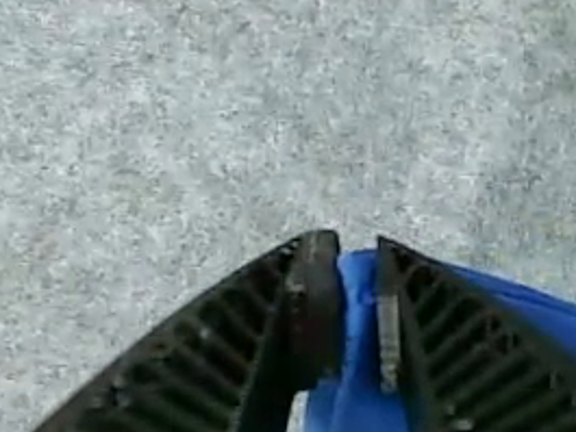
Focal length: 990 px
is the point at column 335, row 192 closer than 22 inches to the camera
yes
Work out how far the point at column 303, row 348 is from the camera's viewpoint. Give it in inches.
about 5.0 inches
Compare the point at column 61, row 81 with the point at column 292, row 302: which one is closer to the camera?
the point at column 292, row 302
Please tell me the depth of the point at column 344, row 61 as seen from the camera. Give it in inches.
about 11.0 inches
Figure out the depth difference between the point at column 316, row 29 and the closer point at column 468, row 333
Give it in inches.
about 6.6 inches
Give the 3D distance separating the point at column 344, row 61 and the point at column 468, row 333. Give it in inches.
about 6.9 inches
